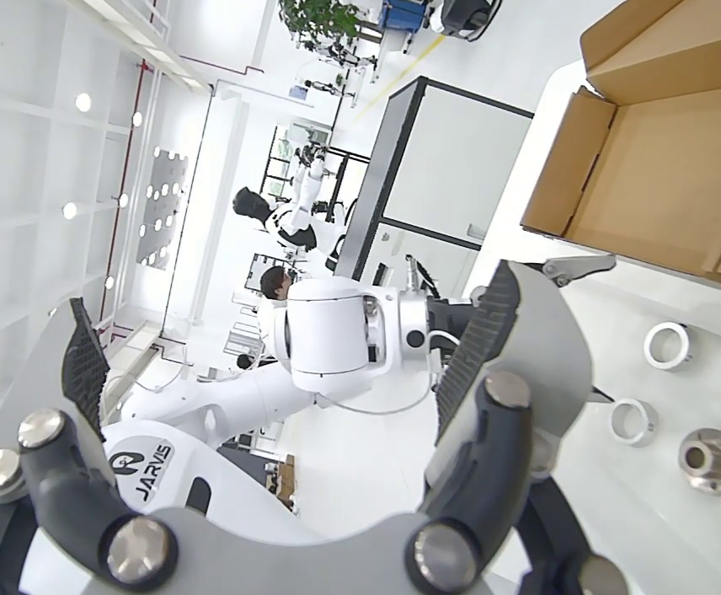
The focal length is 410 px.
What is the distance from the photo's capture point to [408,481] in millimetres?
2713

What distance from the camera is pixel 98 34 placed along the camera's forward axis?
13.675ft

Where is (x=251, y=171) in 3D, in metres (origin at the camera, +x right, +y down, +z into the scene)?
(-1.755, -1.923, 6.053)

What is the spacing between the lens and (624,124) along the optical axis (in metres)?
0.599

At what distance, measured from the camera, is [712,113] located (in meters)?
0.470

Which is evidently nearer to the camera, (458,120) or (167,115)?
(458,120)

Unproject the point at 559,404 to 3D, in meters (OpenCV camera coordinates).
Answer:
(0.038, 0.021, 0.084)

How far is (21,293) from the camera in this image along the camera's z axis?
12.751 feet

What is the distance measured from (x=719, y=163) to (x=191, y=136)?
21.503 ft

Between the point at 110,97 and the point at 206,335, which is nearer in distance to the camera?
the point at 110,97

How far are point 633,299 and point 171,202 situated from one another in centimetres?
657.7

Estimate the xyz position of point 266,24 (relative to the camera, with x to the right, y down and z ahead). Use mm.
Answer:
(-1359, -3886, 5431)

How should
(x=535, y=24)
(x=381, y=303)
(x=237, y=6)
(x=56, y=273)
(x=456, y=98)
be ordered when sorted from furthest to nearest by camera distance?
(x=237, y=6) > (x=56, y=273) > (x=535, y=24) > (x=456, y=98) > (x=381, y=303)

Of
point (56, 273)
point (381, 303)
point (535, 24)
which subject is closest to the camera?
point (381, 303)

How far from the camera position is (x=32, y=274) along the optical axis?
399.1 centimetres

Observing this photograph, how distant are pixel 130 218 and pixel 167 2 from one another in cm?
310.3

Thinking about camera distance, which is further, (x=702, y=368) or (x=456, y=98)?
(x=456, y=98)

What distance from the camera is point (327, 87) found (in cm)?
550.6

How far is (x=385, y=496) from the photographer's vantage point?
9.596ft

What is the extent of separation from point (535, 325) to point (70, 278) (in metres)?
5.914

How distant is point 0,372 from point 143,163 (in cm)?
342.5

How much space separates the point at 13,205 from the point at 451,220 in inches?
176.02

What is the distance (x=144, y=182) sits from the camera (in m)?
5.723
